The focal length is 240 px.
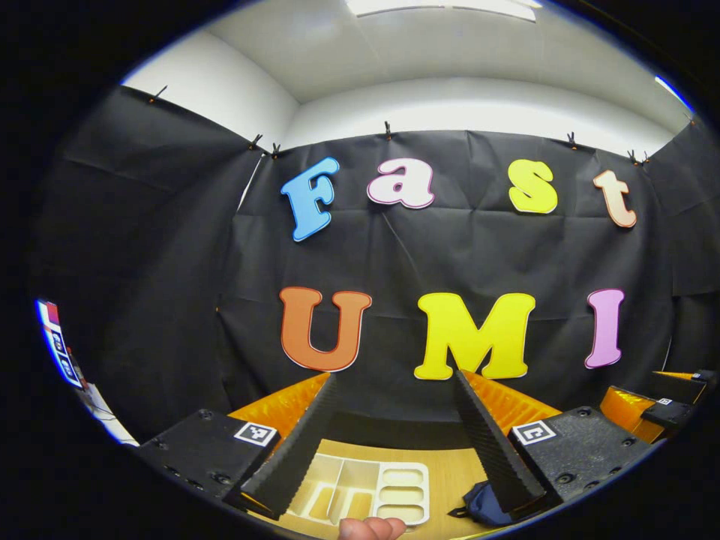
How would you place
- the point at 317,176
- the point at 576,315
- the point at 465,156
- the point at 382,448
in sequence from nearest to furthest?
the point at 576,315
the point at 382,448
the point at 465,156
the point at 317,176

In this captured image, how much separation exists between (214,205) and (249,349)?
0.642 metres

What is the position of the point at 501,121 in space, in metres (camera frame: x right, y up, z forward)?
(0.599, 0.790, 0.737)

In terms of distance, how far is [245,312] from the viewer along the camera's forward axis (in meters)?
0.778

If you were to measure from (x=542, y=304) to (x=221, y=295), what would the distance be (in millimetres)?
1093

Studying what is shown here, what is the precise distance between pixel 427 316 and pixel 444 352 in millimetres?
134

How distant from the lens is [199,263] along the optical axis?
29.29 inches

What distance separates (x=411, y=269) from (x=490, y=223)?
0.998ft

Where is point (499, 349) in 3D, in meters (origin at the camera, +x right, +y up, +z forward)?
(0.385, -0.262, 0.555)

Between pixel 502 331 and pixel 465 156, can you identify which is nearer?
pixel 502 331

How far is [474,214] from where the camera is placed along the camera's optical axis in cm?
67.8

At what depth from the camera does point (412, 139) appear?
822 millimetres

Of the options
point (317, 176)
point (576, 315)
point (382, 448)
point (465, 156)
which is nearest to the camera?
point (576, 315)

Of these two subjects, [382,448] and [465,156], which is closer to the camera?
[382,448]

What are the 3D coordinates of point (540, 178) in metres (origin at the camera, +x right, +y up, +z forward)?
(0.629, 0.386, 0.613)

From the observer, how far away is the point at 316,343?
72.7 centimetres

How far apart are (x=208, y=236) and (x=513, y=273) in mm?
1074

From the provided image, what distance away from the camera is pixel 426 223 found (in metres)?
0.722

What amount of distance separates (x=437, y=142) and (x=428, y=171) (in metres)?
0.181

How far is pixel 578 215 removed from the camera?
53.3 centimetres

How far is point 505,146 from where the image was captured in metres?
0.679

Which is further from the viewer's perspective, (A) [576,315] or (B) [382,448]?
(B) [382,448]

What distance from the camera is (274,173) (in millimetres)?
967
